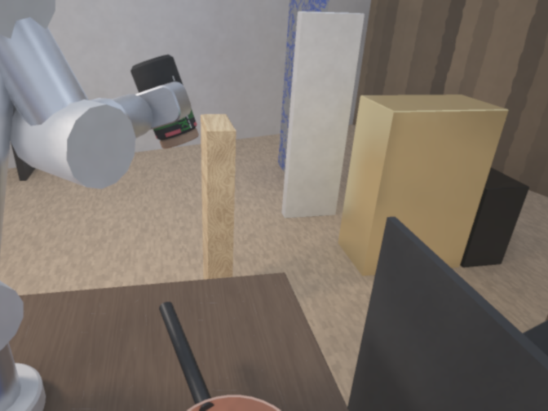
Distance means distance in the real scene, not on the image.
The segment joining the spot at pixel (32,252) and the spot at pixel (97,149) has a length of 84.2 in.
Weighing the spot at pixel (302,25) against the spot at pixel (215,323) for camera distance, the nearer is the spot at pixel (215,323).
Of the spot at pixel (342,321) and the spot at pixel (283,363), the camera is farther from the spot at pixel (342,321).
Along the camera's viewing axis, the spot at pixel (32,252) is 87.4 in out.
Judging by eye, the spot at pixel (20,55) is 16.1 in from the camera.
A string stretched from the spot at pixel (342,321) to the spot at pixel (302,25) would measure 61.1 in.
